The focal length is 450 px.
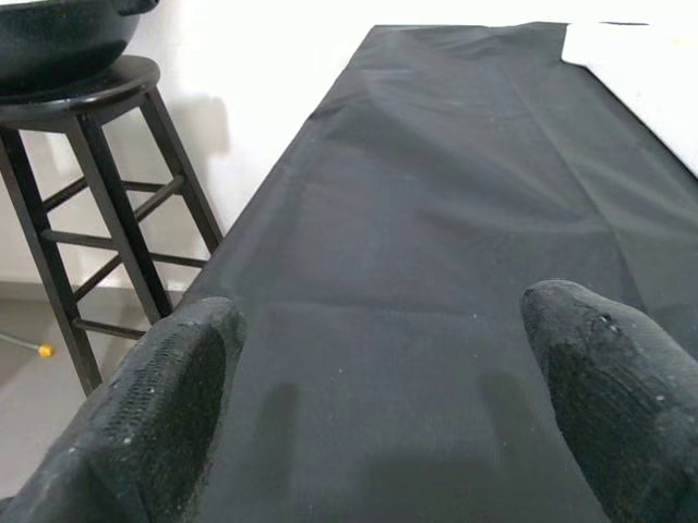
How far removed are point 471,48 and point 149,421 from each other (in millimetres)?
584

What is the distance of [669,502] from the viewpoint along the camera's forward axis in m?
0.060

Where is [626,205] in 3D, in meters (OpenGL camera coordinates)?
(0.149, 0.030, -0.244)

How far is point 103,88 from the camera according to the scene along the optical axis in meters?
0.568

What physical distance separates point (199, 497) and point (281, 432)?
0.253 ft

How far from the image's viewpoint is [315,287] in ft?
0.673

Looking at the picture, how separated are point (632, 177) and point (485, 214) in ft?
0.345

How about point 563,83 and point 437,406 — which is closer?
point 437,406

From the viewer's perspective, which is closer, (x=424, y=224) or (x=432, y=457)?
(x=432, y=457)

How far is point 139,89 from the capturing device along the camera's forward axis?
61.0cm

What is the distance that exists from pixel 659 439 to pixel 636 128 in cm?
33.9

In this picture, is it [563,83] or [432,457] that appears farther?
[563,83]

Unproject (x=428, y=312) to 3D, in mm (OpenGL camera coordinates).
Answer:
(31, -22, -189)

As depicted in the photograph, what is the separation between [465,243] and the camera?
8.77 inches

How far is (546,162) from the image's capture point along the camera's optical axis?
288 mm

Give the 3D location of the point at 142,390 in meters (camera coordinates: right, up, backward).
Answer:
(-0.032, -0.019, -0.066)

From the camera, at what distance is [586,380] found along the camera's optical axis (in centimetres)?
7.5

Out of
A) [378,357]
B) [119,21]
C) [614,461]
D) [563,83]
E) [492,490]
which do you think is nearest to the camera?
[614,461]

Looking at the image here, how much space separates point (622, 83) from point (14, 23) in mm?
608

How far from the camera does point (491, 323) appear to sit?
18.4cm

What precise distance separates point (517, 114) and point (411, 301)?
0.239 metres

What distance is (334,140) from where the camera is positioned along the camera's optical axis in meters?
0.331

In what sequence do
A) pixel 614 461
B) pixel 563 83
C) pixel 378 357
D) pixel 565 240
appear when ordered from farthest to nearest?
pixel 563 83
pixel 565 240
pixel 378 357
pixel 614 461
